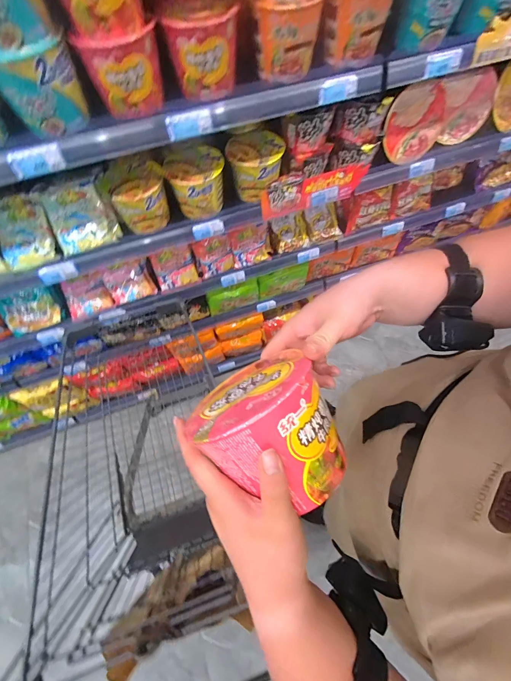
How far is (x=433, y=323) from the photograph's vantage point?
32.8cm

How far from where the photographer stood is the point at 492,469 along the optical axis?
23.9cm

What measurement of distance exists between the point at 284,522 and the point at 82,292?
0.90 meters

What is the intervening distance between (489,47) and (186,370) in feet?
4.18

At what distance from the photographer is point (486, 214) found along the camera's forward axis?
1182mm

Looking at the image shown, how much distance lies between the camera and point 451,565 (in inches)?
9.04

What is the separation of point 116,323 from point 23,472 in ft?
3.04

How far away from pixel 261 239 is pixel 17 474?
141.0cm

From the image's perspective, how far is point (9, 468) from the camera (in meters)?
1.32

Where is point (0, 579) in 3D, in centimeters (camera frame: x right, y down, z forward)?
(-99.5, 93.4, 118.7)

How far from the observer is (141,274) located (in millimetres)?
905

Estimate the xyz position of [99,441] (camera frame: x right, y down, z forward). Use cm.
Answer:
(-44.5, 28.8, 86.7)

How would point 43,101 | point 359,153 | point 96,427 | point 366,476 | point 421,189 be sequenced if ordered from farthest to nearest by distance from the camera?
1. point 421,189
2. point 96,427
3. point 359,153
4. point 43,101
5. point 366,476

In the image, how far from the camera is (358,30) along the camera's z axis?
1.774 ft

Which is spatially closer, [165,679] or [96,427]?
[96,427]

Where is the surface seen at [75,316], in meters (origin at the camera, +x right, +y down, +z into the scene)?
(-0.535, -0.071, 0.900)

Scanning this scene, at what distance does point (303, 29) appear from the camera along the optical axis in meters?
0.51

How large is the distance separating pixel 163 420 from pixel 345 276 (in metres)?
0.88

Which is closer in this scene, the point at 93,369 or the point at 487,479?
the point at 487,479

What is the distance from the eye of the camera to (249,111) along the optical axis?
0.58m

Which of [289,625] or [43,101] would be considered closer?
[289,625]

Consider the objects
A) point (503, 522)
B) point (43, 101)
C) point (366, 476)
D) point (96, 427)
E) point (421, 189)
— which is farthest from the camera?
point (421, 189)

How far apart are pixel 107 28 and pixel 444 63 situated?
2.123ft
